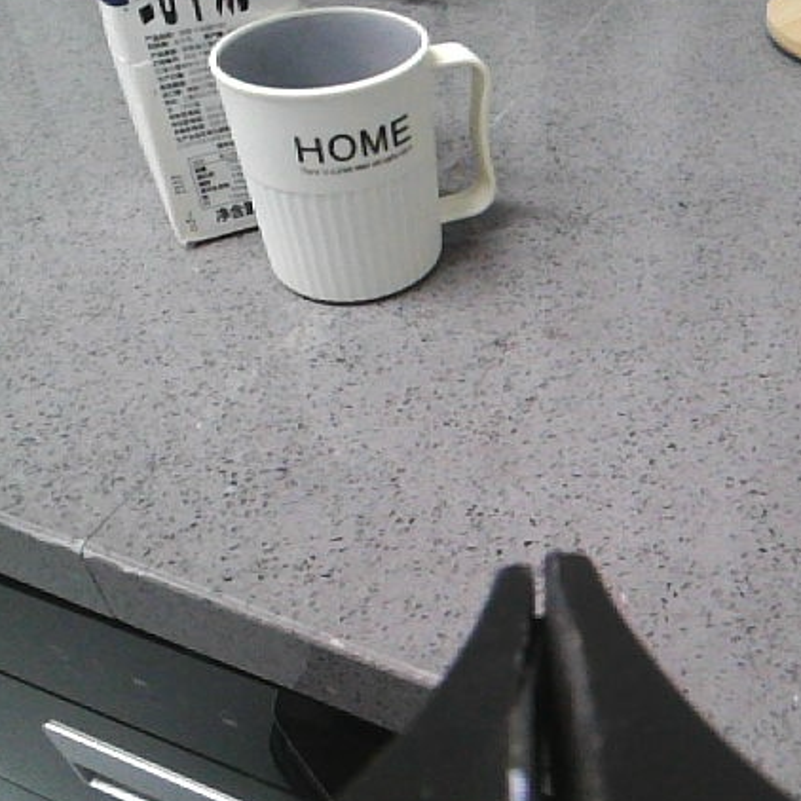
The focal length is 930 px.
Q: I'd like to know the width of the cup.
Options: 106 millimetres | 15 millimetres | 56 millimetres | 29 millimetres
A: 106 millimetres
